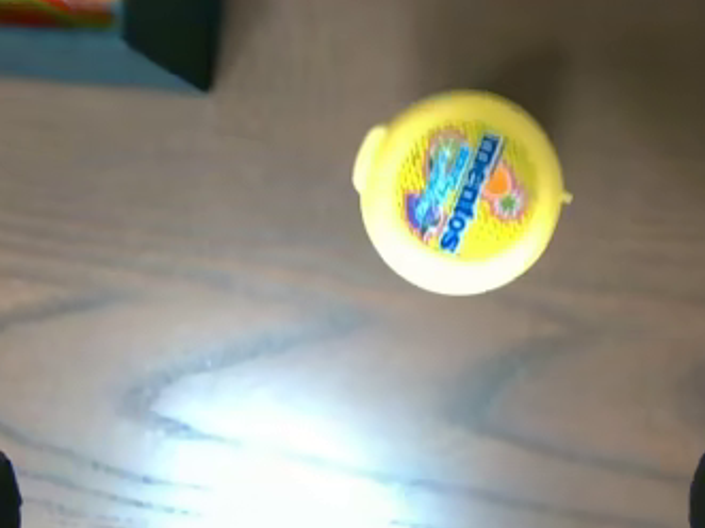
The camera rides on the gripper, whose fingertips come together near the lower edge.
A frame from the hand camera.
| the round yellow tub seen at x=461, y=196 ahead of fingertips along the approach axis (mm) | 103 |
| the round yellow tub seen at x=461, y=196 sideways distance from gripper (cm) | right: 3.1 |
